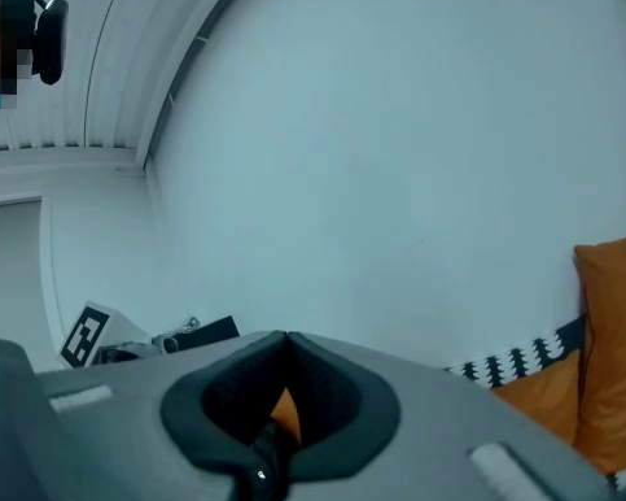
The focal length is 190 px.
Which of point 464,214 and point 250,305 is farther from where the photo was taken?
point 250,305

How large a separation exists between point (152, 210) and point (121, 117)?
103.2cm

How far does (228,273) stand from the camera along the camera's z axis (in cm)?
108.2

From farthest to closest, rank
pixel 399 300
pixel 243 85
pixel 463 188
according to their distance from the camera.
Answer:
pixel 243 85, pixel 399 300, pixel 463 188

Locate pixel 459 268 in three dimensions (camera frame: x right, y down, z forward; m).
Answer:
(0.418, 0.054, 0.504)

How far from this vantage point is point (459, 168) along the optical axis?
455mm

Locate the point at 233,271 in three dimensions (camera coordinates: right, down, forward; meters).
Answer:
(-0.447, 0.127, 1.050)

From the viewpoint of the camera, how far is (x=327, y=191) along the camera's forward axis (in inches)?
26.73

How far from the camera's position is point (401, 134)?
20.22 inches

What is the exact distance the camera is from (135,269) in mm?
1331

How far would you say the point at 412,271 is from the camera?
578mm

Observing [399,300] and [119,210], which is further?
[119,210]

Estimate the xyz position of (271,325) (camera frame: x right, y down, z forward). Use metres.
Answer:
(-0.206, 0.387, 0.960)

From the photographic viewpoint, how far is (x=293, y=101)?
0.67m

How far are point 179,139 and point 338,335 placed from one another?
1.79 meters

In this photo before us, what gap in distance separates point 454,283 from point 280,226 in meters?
0.66

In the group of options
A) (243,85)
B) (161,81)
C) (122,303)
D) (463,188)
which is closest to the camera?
(463,188)

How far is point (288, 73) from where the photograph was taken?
2.124 feet

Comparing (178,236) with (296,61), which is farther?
(178,236)

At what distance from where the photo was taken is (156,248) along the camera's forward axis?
1.55 meters

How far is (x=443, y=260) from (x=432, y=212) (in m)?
0.14

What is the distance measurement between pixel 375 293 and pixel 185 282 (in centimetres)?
152.6

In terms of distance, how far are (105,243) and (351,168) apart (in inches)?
80.63
